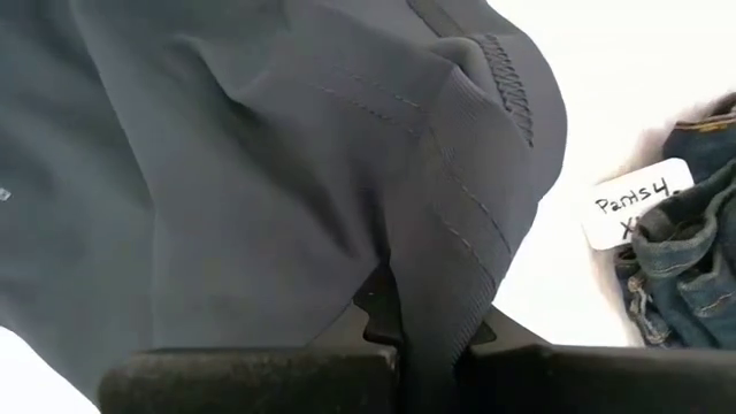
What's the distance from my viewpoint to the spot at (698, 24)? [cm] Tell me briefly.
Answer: I'd say 18.2 centimetres.
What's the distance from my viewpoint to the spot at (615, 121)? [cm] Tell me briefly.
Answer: I'd say 18.2 centimetres.
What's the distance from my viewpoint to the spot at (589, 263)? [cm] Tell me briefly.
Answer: I'd say 18.4 centimetres.
